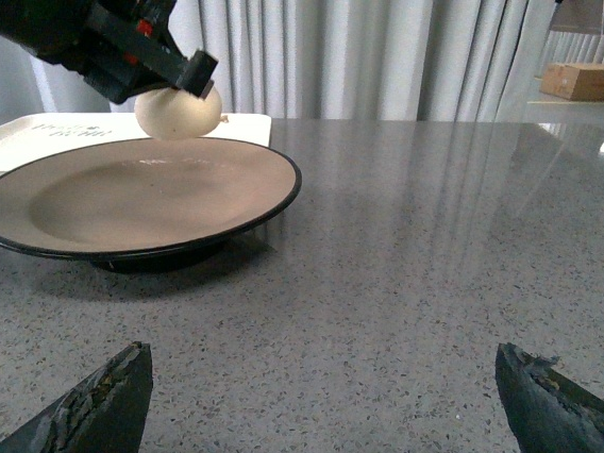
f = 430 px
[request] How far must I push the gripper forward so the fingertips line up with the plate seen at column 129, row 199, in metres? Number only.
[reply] 0.252
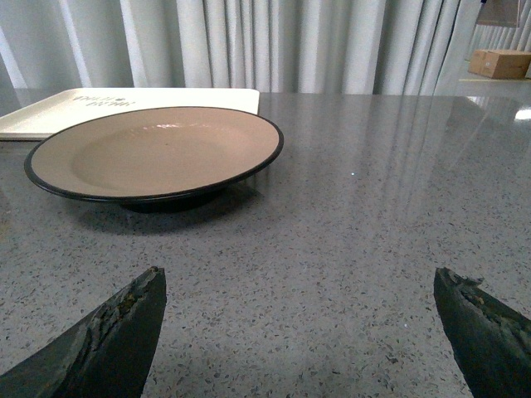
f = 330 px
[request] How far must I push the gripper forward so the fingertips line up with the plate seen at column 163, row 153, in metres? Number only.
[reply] 0.257
